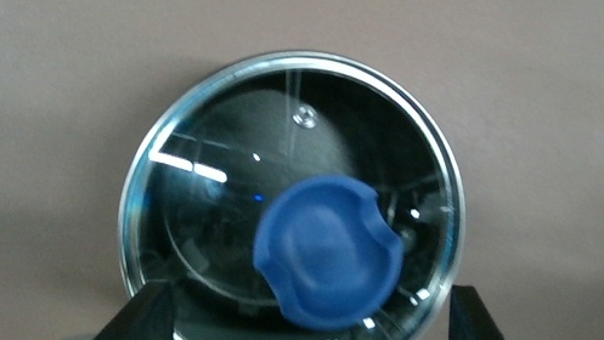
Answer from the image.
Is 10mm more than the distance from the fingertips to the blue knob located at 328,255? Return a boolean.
False
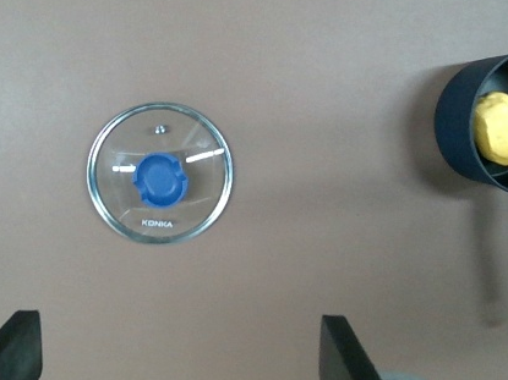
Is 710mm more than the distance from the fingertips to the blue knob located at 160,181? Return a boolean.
True
